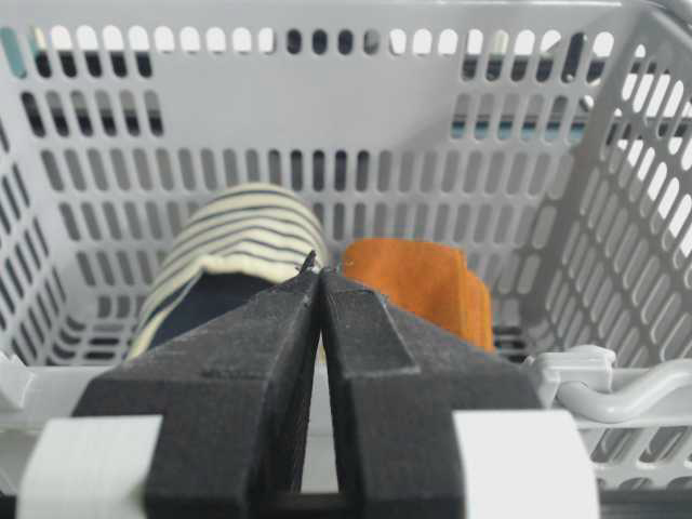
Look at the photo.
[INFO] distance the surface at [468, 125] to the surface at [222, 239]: 19.4 centimeters.
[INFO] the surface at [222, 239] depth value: 41.4 centimeters.
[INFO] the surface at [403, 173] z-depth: 51.2 centimeters.
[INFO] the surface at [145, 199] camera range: 51.3 centimeters.
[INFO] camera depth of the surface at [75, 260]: 53.9 centimeters.
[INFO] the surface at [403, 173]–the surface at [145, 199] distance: 19.4 centimeters.
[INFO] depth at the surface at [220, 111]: 47.2 centimeters.
